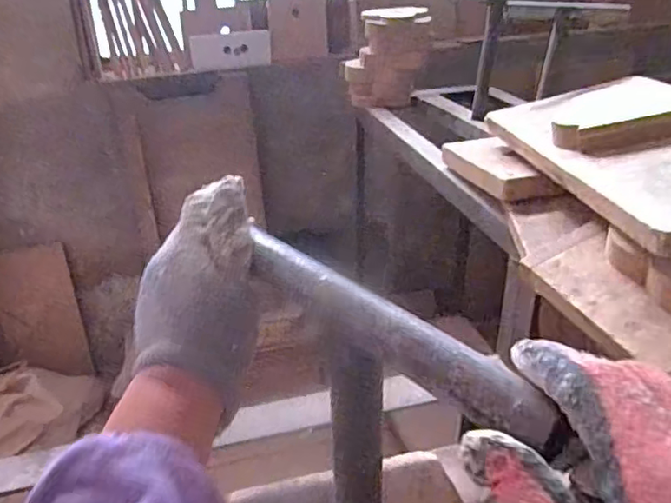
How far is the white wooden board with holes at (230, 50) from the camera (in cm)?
174.6
